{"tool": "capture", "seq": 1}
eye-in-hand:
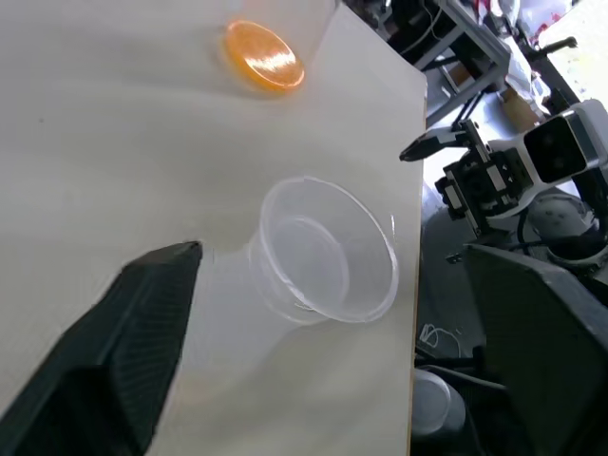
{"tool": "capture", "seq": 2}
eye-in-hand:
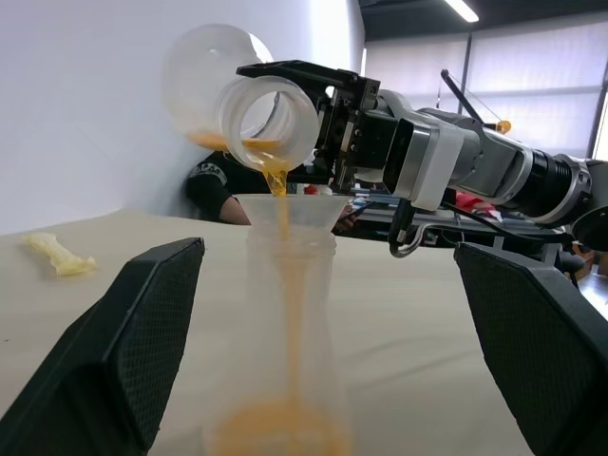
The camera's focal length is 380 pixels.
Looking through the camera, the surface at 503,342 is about 7.8 centimetres away.
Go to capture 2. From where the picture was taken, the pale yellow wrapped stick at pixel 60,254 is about 49.7 centimetres away.
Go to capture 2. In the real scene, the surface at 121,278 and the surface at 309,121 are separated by 17.0 centimetres, point to point.
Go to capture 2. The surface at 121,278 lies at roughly 7.2 centimetres from the camera.
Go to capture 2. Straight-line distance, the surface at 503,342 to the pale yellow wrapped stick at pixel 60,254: 55.7 centimetres.
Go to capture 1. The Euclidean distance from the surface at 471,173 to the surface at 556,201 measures 13.9 centimetres.
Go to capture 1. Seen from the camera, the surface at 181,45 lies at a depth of 36.4 centimetres.
